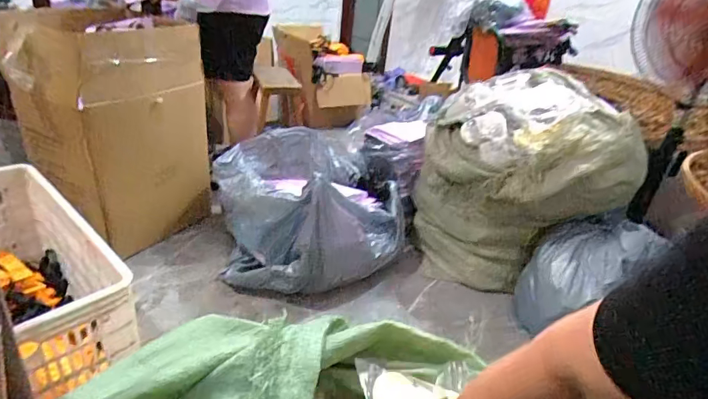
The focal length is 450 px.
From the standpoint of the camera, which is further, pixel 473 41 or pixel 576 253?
pixel 473 41

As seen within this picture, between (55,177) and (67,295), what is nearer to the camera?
(67,295)

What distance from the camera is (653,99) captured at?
2.208 meters

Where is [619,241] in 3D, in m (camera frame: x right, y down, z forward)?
(0.774, 0.121, 1.321)

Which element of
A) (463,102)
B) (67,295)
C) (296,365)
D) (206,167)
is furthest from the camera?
(206,167)

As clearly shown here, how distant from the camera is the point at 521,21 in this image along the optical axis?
1987 millimetres

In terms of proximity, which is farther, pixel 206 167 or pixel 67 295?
pixel 206 167

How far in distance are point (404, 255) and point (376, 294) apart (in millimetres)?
191

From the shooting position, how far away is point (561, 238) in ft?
4.658

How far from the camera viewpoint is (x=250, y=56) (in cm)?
201.8

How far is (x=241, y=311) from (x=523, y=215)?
2.933 feet

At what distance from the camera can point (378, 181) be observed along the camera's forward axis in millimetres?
1786

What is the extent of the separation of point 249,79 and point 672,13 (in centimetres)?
160.4

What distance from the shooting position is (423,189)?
1638 mm

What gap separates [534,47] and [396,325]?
1.559 m

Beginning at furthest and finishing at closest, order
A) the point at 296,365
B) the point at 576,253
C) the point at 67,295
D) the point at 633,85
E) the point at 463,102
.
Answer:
the point at 633,85 > the point at 463,102 > the point at 576,253 > the point at 67,295 > the point at 296,365

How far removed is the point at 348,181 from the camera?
1.752 m

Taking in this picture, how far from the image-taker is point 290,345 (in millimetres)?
726

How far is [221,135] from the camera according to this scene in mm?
2159

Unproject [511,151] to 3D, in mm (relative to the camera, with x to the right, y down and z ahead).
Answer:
(471, -143, 1360)

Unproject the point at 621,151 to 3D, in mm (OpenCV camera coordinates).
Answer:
(790, -141, 1338)

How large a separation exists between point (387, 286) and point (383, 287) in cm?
1.6

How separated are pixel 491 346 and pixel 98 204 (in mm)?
1379
